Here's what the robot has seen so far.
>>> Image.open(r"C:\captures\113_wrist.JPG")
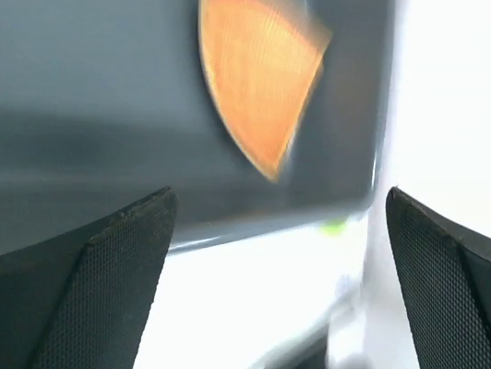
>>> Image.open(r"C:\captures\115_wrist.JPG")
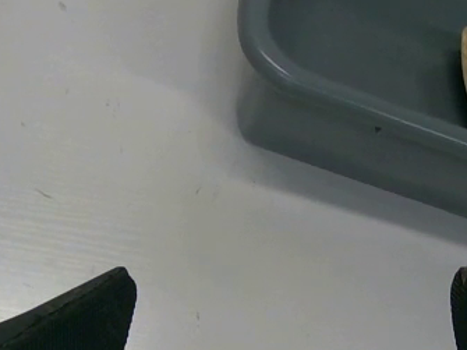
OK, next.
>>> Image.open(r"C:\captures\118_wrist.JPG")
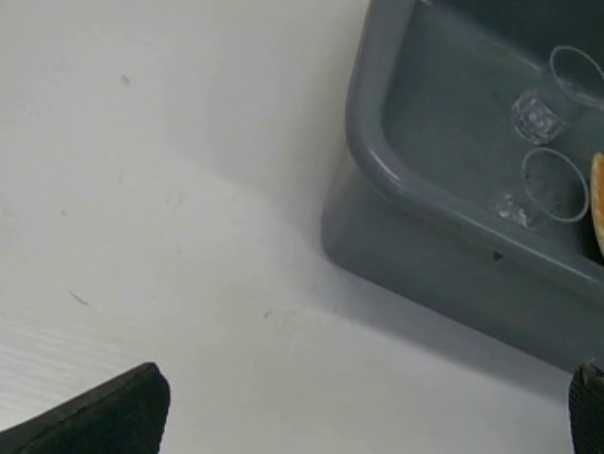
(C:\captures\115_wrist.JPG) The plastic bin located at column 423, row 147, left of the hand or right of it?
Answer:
Right
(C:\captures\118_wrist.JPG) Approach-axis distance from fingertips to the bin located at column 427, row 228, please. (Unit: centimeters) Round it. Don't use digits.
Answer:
Twenty centimetres
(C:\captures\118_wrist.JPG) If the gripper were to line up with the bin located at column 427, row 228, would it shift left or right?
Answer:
Right
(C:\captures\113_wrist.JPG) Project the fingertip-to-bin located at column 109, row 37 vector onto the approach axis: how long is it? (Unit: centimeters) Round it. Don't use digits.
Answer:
Twenty-three centimetres
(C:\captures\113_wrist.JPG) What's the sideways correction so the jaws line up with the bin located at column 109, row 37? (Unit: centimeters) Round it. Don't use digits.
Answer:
Eighteen centimetres to the left
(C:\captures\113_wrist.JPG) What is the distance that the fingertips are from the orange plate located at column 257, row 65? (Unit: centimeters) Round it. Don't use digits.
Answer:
Thirty-eight centimetres
